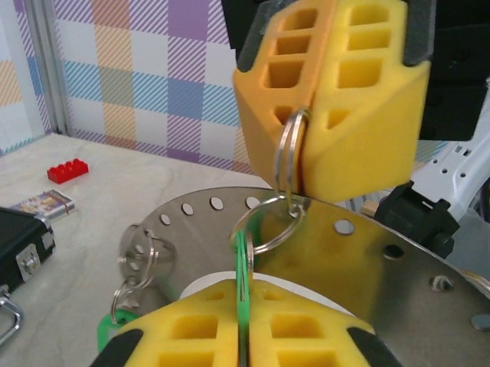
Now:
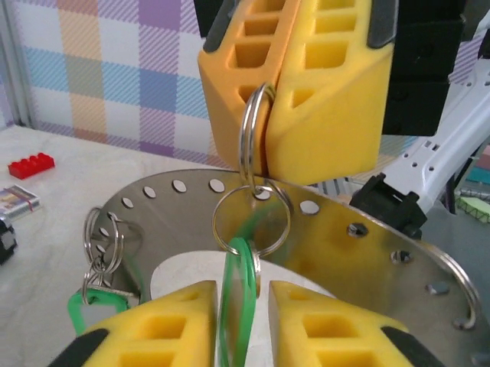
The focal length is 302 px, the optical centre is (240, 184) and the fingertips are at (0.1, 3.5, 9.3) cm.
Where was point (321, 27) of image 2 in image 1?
[354, 43]
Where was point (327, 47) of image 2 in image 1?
[360, 65]
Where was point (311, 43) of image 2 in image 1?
[345, 61]
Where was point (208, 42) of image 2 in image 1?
[242, 61]
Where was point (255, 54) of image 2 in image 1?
[287, 72]
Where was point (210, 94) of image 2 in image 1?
[246, 113]
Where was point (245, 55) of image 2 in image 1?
[277, 73]
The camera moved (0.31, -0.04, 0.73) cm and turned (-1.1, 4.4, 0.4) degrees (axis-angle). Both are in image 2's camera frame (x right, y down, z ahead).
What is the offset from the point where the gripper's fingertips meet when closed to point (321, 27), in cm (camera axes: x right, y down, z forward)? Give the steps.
Match in image 1: (354, 43)
Lens distortion: small
Without the rotation = (354, 43) rotated by (1.1, -4.4, -0.4) degrees = (328, 39)
Disparity in y = 39 - 27 = 12 px
Pixels from centre = 39 - 184 = -145 px
Depth = (focal length × move down - pixels from centre × move ahead) / disparity = (302 × (-0.04) - (-145) × 0.73) / 12 = (-12.08 - (-105.85)) / 12 = 93.77 / 12 = 7.8 cm
Right of the camera = (x - centre x) × depth / focal length = (321 - 240) × 7.8 / 302 = 2.1 cm
Down from the camera = (y - centre y) × depth / focal length = (27 - 184) × 7.8 / 302 = -4.1 cm
Offset = (right, down, depth) - fingertips = (2.1, -4.1, 7.8) - (0.1, 3.5, 9.3) = (2.0, -7.6, -1.5) cm
If I closed now, would that point be between the fingertips? no
